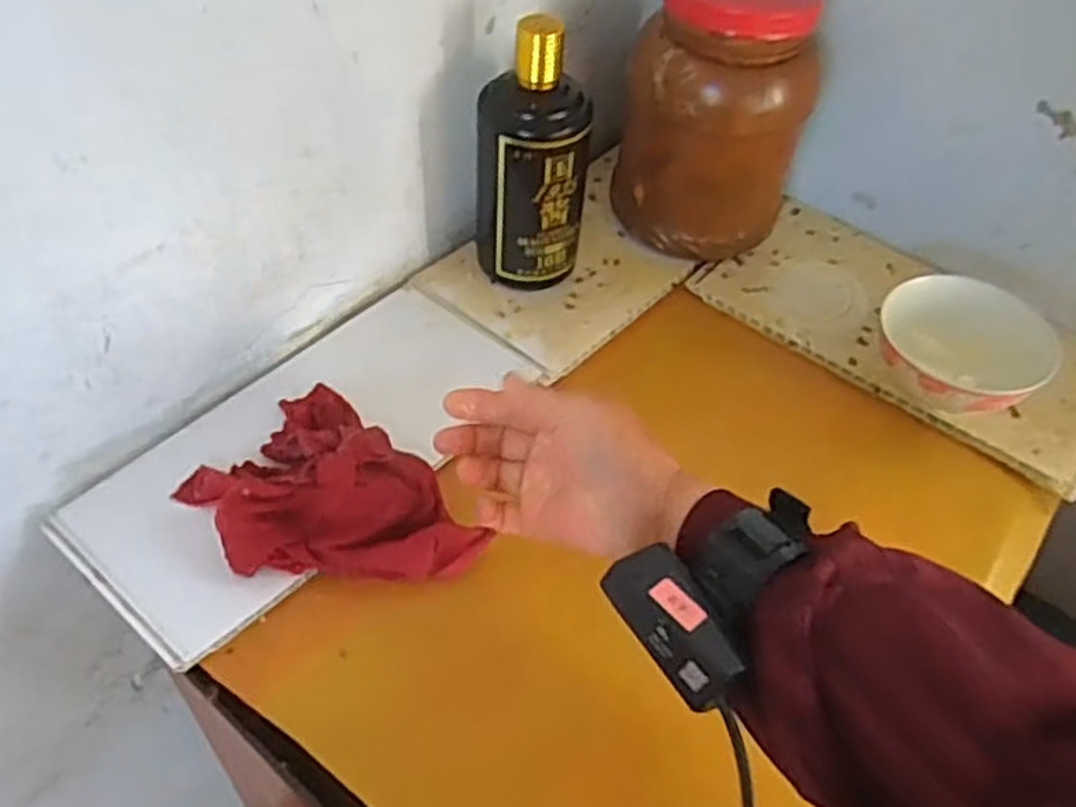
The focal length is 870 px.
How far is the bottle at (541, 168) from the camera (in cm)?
62.4
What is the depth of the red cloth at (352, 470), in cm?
52.4
